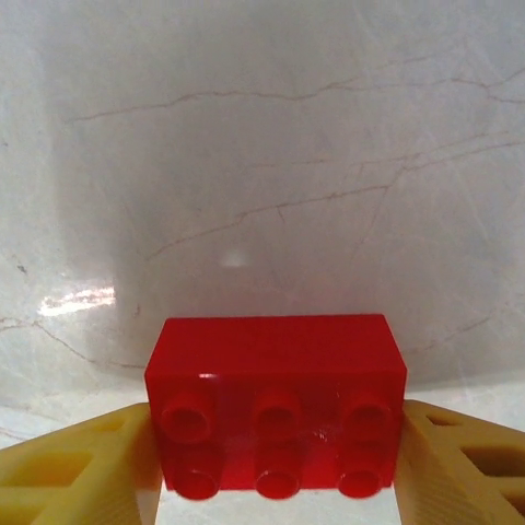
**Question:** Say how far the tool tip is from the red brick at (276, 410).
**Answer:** 1.7 centimetres

